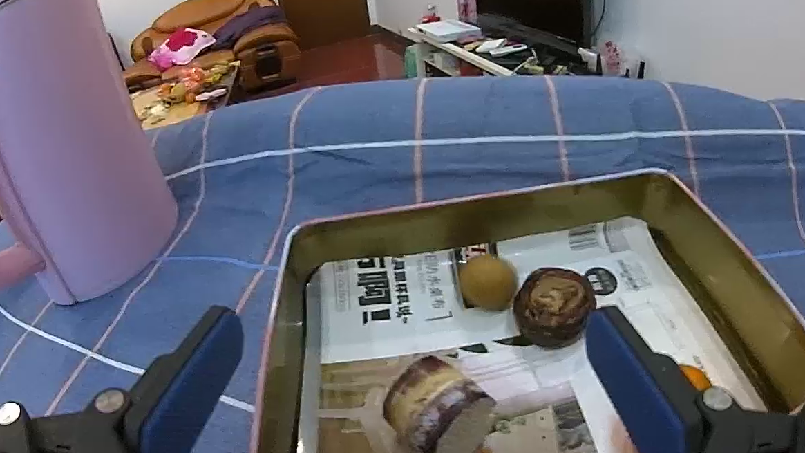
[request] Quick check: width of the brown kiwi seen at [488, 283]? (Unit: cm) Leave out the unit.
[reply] 2.9
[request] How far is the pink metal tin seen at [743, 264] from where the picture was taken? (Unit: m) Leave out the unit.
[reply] 0.141
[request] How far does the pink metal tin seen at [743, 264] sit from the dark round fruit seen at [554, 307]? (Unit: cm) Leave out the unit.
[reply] 9.0
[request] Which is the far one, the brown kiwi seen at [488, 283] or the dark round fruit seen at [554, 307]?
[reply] brown kiwi
